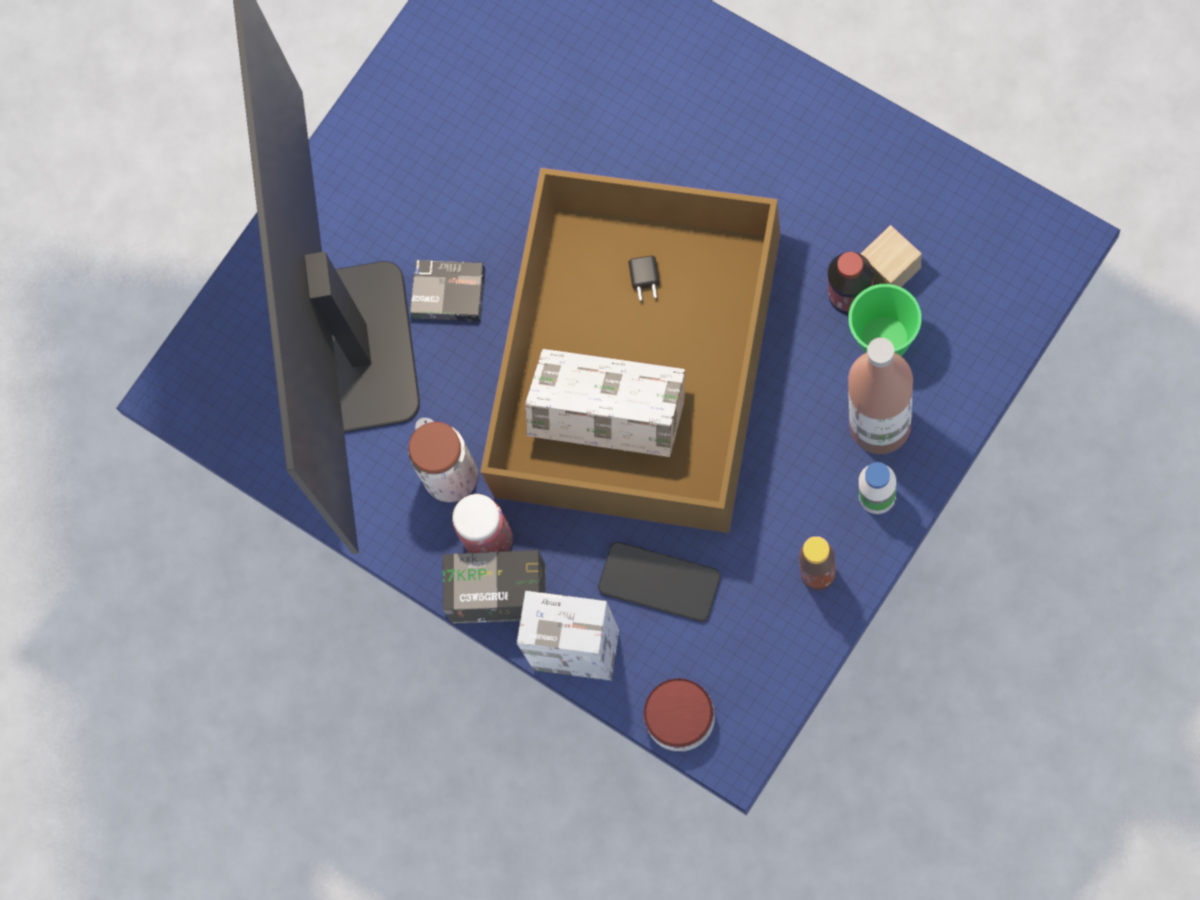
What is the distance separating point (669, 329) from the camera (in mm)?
3400

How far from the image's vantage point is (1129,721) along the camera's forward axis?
3.837 meters

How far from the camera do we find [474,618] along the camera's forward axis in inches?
129.94

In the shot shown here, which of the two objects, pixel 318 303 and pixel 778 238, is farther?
pixel 778 238

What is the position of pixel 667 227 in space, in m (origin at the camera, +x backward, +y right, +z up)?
(-3.438, 0.087, 0.286)

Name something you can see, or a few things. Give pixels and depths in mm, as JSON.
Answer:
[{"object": "box", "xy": [605, 402], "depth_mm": 3291}, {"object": "bottle", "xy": [817, 564], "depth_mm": 3188}]

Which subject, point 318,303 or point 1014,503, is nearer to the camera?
point 318,303

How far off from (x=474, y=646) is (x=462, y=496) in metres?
0.650

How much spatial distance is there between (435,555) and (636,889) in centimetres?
74.4

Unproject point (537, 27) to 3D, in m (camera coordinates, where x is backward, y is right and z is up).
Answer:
(-3.536, -0.083, 0.558)

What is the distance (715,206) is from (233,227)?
43.29 inches

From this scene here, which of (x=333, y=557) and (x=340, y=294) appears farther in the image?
(x=333, y=557)

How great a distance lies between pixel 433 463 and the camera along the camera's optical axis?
3.239m

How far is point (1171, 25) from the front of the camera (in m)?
4.123

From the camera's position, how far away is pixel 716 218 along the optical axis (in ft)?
11.131

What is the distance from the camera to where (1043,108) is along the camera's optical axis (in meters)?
4.106

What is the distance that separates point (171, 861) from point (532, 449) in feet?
3.203

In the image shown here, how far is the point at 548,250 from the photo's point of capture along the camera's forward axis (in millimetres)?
3445
